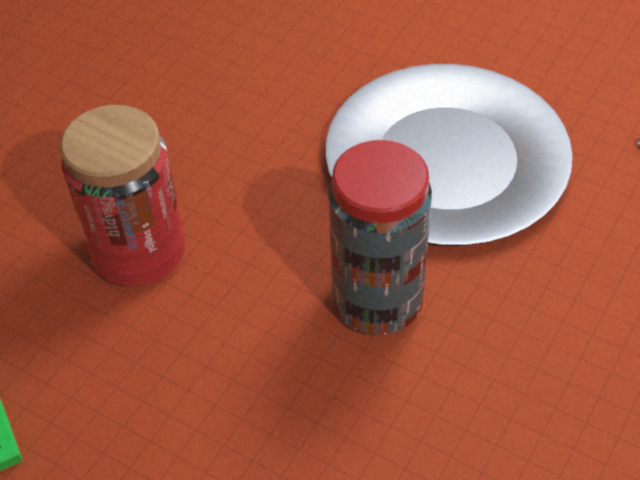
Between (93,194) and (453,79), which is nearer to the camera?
(93,194)

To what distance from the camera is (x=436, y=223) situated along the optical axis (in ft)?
2.787

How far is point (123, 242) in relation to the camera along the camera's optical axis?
2.569ft

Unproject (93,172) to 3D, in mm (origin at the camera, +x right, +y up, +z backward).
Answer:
(-156, 46, -730)

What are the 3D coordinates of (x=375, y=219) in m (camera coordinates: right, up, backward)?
(0.036, 0.013, -0.690)

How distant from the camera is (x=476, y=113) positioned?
0.933 meters

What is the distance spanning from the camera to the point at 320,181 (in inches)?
35.24

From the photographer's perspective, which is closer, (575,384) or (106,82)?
(575,384)

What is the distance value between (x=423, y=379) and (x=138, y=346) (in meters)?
0.214

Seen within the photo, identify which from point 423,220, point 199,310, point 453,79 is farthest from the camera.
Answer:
point 453,79

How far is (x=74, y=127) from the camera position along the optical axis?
0.757m

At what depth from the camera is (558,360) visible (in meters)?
0.781

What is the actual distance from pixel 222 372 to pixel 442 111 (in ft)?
1.038

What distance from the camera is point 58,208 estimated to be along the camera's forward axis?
88.5cm

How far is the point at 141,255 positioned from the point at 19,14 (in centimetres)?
37.1

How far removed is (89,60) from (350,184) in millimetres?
403

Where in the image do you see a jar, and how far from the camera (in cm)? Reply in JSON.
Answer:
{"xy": [379, 235], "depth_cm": 69.8}

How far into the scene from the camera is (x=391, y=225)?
0.696 meters
